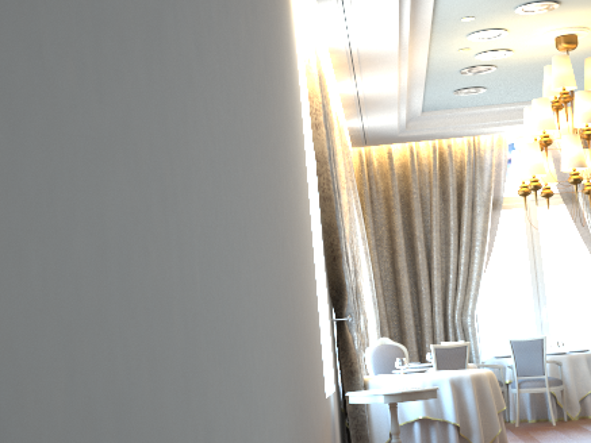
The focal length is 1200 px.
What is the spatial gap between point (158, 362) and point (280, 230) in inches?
159

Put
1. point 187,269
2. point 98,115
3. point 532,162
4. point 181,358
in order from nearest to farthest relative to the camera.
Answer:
1. point 98,115
2. point 181,358
3. point 187,269
4. point 532,162

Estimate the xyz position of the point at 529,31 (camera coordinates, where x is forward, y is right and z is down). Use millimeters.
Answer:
(12881, 2455, -2008)

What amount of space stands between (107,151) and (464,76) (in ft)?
40.8

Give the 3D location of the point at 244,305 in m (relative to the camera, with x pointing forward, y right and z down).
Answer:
(5.10, -0.22, 0.36)

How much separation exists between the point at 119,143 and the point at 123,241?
24cm

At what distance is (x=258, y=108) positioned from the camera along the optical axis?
6519 millimetres

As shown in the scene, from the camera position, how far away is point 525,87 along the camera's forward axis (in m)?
15.9

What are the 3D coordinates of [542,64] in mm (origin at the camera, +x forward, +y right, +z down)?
(14558, 2931, -1880)

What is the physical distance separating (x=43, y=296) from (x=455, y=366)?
39.0ft

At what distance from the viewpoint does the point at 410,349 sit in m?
17.6

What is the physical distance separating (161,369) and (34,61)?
1.20 m

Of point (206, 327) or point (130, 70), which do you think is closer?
point (130, 70)

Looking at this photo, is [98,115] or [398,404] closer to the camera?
[98,115]

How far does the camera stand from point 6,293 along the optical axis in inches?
76.7

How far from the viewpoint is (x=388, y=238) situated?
59.4 feet

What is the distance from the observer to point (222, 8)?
17.3ft

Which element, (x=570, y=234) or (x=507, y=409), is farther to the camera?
(x=570, y=234)

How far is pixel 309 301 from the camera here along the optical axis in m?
9.06

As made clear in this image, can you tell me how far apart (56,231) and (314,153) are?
9.42 m

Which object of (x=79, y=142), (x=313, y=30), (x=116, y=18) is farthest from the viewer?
(x=313, y=30)

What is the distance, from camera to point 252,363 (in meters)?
5.21

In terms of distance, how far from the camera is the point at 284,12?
9.23 meters
